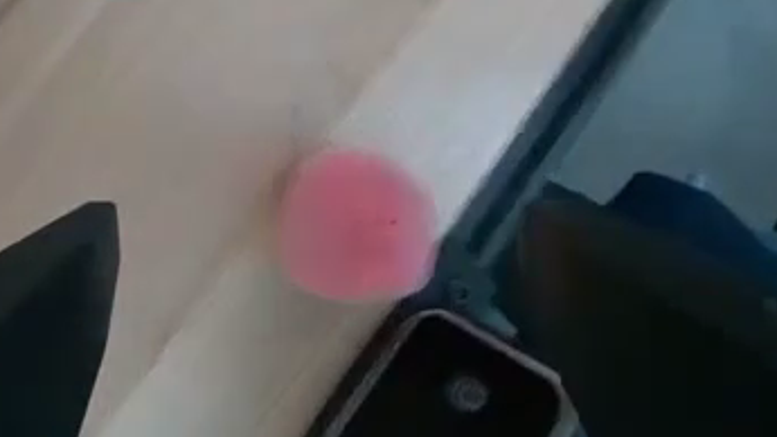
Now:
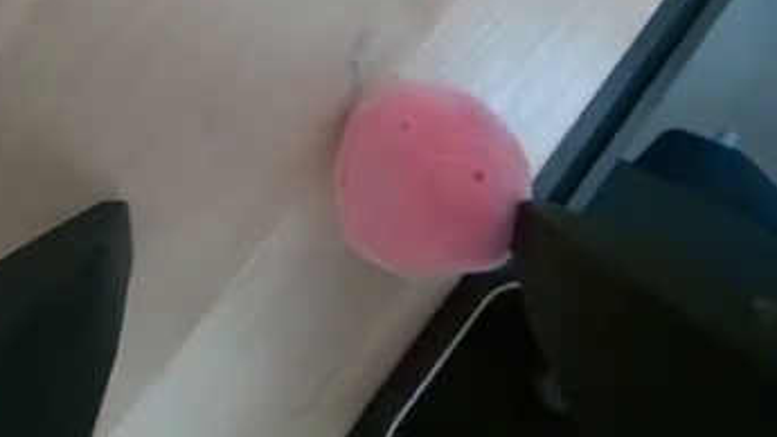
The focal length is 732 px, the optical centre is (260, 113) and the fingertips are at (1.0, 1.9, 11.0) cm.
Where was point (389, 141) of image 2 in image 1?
[321, 195]
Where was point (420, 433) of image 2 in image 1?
out of view
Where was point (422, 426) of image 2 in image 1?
[358, 431]
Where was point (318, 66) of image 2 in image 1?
[265, 132]
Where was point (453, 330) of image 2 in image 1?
[386, 347]
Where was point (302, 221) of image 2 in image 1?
[255, 258]
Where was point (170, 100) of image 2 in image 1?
[145, 162]
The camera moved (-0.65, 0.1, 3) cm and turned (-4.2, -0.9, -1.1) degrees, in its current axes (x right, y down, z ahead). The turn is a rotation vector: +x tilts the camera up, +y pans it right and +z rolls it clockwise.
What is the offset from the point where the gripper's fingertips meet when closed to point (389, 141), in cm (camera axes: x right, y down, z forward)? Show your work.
Match in image 1: (321, 195)
Lens distortion: small
With the camera's turn undone = (321, 195) rotated by (4.2, 0.9, 1.1) degrees = (331, 142)
Shift in x = 331 - 389 = -58 px
Pixels from centre = 331 - 260 = 71 px
Depth = (focal length × move right - pixels from centre × move ahead) / shift = (732 × (-0.65) - 71 × 3) / (-58) = (-475.8 - 213) / (-58) = -688.8 / (-58) = 11.9 cm
Right of the camera = (x - centre x) × depth / focal length = (389 - 260) × 11.9 / 732 = 2.1 cm
Down from the camera = (y - centre y) × depth / focal length = (141 - 113) × 11.9 / 732 = 0.5 cm
From the fingertips = (right, down, depth) - fingertips = (2.1, 0.5, 11.9) - (1.0, 1.9, 11.0) = (1.1, -1.4, 0.9) cm
Is that point where the fingertips would close? maybe
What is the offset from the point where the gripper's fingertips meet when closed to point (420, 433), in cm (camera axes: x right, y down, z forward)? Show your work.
Match in image 1: out of view, so can't triangulate
Depth ≈ 12.7 cm
Right of the camera = (x - centre x) × depth / focal length = (420 - 260) × 12.7 / 732 = 2.8 cm
Down from the camera = (y - centre y) × depth / focal length = (433 - 113) × 12.7 / 732 = 5.6 cm
From the fingertips = (right, down, depth) - fingertips = (2.8, 5.6, 12.7) - (1.0, 1.9, 11.0) = (1.8, 3.7, 1.7) cm
Is that point where the fingertips would close? no
